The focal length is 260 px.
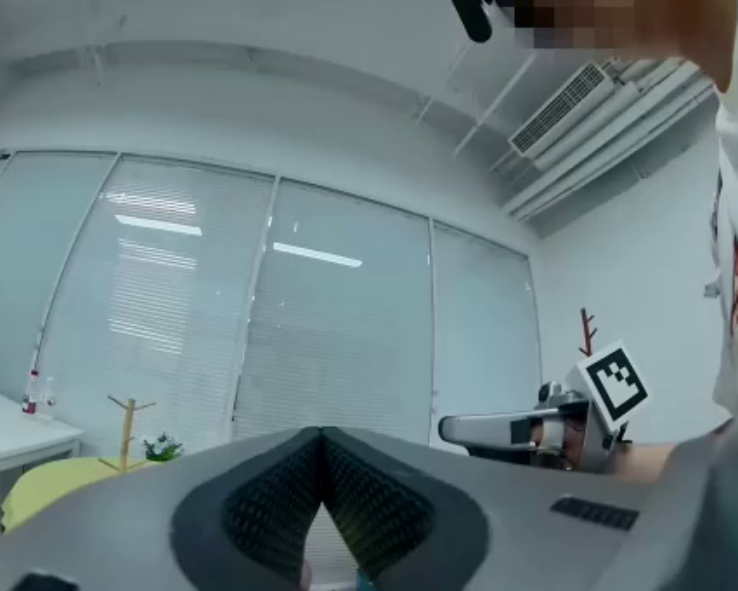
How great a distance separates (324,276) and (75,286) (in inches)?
54.80

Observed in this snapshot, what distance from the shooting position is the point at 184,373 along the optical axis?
1.00 metres

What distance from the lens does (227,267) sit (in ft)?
4.02

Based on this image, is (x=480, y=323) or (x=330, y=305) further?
(x=480, y=323)

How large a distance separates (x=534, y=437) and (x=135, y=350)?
1.45m

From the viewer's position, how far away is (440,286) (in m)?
1.71

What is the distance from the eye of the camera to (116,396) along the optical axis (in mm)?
828

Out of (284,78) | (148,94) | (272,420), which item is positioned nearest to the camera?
(272,420)

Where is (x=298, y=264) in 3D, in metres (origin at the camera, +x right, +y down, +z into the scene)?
(-0.379, -0.173, 1.382)

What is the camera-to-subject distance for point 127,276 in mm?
990

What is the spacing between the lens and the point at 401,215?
1766 mm

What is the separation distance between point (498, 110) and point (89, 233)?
10.132 feet

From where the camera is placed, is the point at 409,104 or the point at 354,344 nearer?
the point at 354,344

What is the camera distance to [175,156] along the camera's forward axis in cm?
122.9

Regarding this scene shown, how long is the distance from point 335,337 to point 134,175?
1587 mm

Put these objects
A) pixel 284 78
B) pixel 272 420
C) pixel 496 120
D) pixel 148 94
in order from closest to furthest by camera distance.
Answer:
pixel 272 420 → pixel 148 94 → pixel 284 78 → pixel 496 120

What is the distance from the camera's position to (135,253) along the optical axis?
3.398 ft

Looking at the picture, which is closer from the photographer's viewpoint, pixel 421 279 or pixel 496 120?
pixel 421 279

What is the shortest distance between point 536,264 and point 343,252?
72.06 inches

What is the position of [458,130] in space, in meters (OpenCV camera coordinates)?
(0.905, -1.568, 2.301)

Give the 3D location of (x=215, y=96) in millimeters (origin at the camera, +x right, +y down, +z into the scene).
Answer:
(-1092, -1550, 1488)

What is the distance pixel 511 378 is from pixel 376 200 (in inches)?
60.98

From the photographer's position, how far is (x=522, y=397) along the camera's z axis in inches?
69.43
